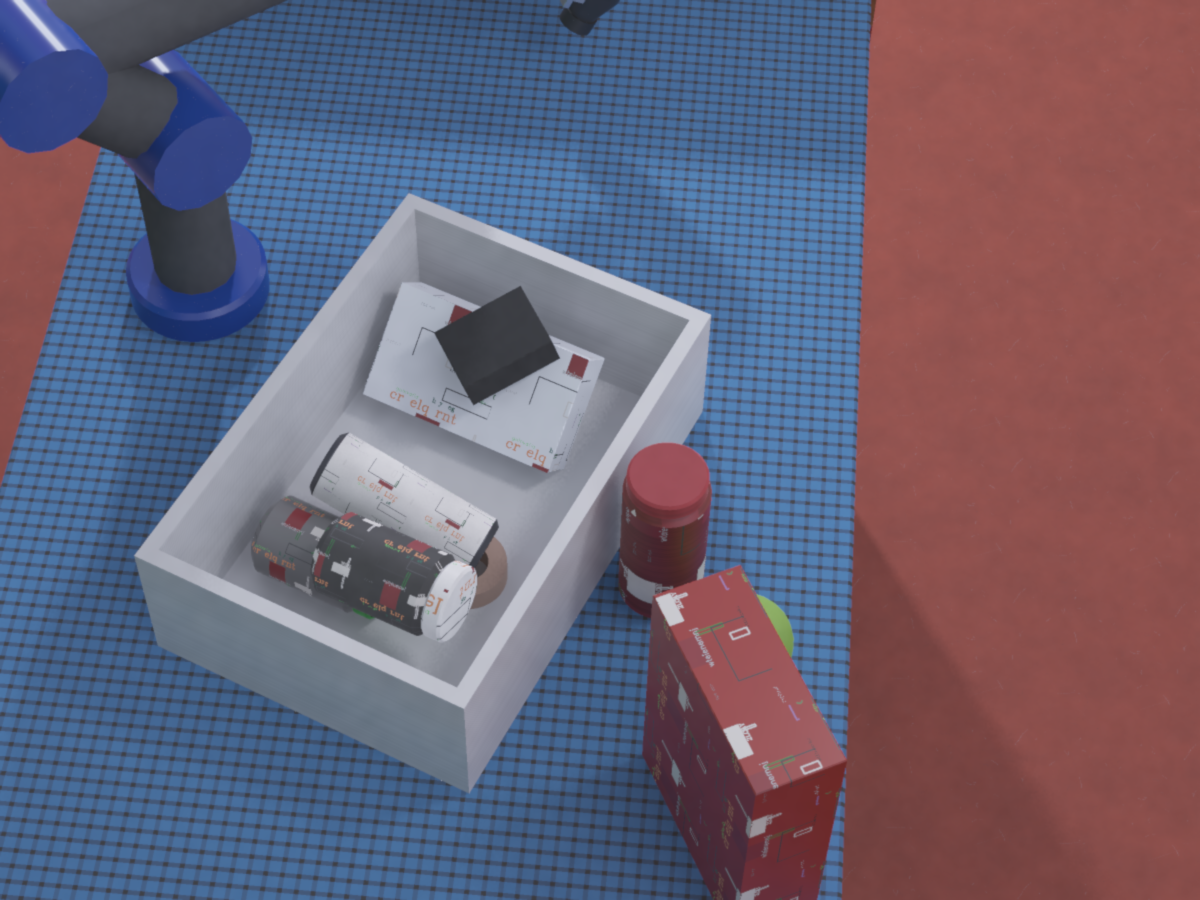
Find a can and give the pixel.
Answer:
(401, 499)

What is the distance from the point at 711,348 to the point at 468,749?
442 millimetres

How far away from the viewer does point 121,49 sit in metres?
1.636

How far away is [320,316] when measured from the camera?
1739 mm

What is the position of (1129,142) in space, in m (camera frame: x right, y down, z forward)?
(0.705, -0.409, 3.108)

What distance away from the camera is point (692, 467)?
1.631 meters

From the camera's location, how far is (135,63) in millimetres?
1663

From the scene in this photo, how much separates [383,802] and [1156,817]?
117.1 centimetres

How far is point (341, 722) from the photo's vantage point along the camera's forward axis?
1.656 meters

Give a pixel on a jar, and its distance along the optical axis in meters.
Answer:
(393,577), 1.605 meters

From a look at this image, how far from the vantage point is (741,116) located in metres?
2.033

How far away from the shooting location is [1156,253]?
117.88 inches

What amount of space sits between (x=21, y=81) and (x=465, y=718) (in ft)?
1.699

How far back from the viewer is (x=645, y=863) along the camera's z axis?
1.614 metres

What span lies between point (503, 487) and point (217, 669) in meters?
0.262

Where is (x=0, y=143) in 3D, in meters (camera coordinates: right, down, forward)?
(-0.788, -0.403, 3.071)

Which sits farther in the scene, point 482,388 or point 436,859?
point 482,388

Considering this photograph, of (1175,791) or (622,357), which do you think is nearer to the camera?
(622,357)

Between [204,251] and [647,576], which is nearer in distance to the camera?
[647,576]
